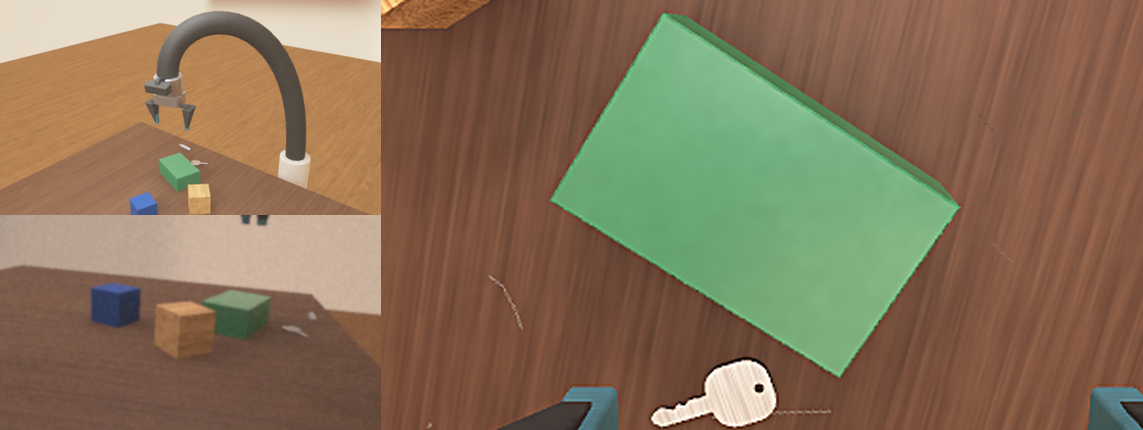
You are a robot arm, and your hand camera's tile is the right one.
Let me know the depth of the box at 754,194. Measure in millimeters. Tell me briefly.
The camera sees the box at 754,194 at a depth of 244 millimeters.
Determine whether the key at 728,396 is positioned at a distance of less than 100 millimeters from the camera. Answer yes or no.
no
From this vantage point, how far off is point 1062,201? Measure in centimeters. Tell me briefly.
In this image, the depth of point 1062,201 is roughly 28.1 centimeters.
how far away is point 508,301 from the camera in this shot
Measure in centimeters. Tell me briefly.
From the viewpoint of this photo, point 508,301 is 30.5 centimeters away.
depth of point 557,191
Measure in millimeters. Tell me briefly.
The depth of point 557,191 is 248 millimeters.
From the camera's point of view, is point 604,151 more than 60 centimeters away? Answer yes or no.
no
